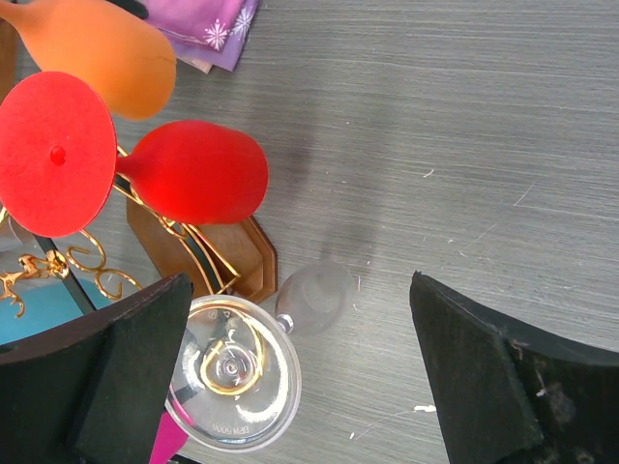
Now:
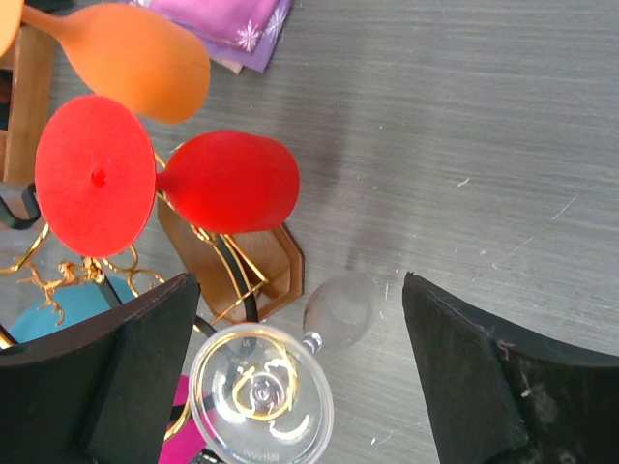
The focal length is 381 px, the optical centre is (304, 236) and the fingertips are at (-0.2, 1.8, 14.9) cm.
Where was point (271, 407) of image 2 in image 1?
[239, 382]
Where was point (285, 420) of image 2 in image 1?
[254, 393]
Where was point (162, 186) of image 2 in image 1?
[126, 171]
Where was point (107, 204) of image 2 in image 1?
[67, 182]
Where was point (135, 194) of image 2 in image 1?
[96, 172]
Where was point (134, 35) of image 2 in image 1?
[97, 25]
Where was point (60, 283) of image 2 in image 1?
[20, 275]
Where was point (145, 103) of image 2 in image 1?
[109, 96]
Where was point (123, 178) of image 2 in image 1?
[83, 156]
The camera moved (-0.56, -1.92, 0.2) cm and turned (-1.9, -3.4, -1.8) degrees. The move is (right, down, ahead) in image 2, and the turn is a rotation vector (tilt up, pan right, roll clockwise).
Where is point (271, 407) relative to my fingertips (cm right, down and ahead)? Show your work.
Match in image 1: (239, 382)
Lens distortion: small
Without the rotation = (239, 382) rotated by (1.9, 3.4, 1.8) degrees = (258, 365)
Disparity in y = 365 - 407 = -42 px
Pixels from centre = 365 - 236 = 129 px
Depth = (focal length * move down - pixels from centre * move ahead) / disparity = (381 * (-1.92) - 129 * 0.2) / (-42) = (-731.52 - 25.8) / (-42) = -757.32 / (-42) = 18.0 cm
Right of the camera = (x - centre x) * depth / focal length = (271 - 304) * 18.0 / 381 = -1.6 cm
Down from the camera = (y - centre y) * depth / focal length = (407 - 236) * 18.0 / 381 = 8.1 cm
From the fingertips = (right, down, depth) - fingertips = (-1.6, 8.1, 18.0) - (-0.2, 1.8, 14.9) = (-1.4, 6.3, 3.1) cm
Between the fingers? no
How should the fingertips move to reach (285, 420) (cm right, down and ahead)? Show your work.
Match in image 1: (254, 393)
Lens distortion: small
Without the rotation = (254, 393) rotated by (1.9, 3.4, 1.8) degrees = (273, 376)
Disparity in y = 376 - 420 = -44 px
Pixels from centre = 376 - 236 = 140 px
Depth = (focal length * move down - pixels from centre * move ahead) / disparity = (381 * (-1.92) - 140 * 0.2) / (-44) = (-731.52 - 28) / (-44) = -759.52 / (-44) = 17.3 cm
Right of the camera ≈ -0.8 cm
Down from the camera ≈ 8.5 cm
From the fingertips = (right, down, depth) - fingertips = (-0.8, 8.5, 17.3) - (-0.2, 1.8, 14.9) = (-0.6, 6.7, 2.4) cm
Between the fingers? no
